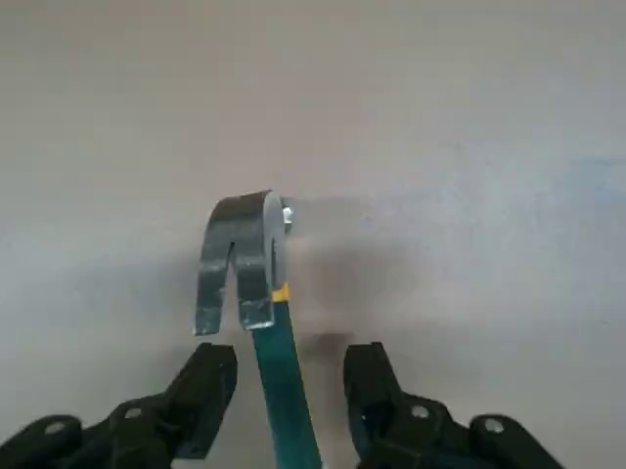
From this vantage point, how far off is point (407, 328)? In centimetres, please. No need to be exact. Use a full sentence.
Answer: The camera sees point (407, 328) at a depth of 20 cm.
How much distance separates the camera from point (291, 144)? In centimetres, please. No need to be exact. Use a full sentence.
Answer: The depth of point (291, 144) is 21 cm.
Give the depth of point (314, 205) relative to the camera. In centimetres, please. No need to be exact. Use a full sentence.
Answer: From the lens, point (314, 205) is about 21 cm away.
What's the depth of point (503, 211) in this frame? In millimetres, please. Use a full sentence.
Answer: In camera coordinates, point (503, 211) has a depth of 198 mm.
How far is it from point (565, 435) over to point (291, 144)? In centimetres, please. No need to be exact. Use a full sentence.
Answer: The actual distance between point (565, 435) and point (291, 144) is close to 21 cm.
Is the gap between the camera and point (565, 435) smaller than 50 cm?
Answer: yep
